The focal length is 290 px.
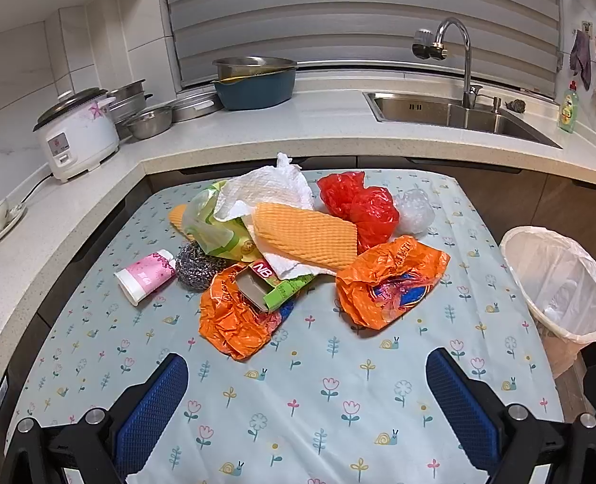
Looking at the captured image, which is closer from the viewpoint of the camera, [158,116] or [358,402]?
[358,402]

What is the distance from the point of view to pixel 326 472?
18.0 centimetres

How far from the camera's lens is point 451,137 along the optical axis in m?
0.543

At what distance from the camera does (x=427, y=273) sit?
0.322m

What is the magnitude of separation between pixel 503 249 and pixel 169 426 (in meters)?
0.496

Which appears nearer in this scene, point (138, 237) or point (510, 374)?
point (510, 374)

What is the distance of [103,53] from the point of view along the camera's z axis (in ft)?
2.708

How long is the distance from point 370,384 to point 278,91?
0.854 meters

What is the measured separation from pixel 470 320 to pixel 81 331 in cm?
50.8

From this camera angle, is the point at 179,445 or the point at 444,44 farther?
the point at 444,44

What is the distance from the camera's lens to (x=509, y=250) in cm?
41.8

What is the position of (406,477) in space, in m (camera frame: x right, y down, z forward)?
(0.087, 0.185, 0.164)

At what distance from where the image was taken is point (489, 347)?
0.795ft

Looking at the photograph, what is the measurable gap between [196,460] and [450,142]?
65.9 cm

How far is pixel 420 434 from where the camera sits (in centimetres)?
19.2

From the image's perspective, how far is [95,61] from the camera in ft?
2.706

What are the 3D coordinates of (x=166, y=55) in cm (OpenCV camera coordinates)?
(-53.8, -77.9, 93.5)

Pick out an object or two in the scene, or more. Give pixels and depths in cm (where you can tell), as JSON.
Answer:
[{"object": "flowered tablecloth", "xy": [304, 434], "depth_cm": 20.9}, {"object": "white-lined bin", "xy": [558, 287]}, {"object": "rice cooker", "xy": [76, 132], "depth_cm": 57.7}, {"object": "red bag", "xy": [363, 208], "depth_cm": 35.8}, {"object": "green box", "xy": [283, 289], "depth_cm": 29.5}, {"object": "yellow-orange cloth", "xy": [306, 234], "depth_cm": 33.6}]
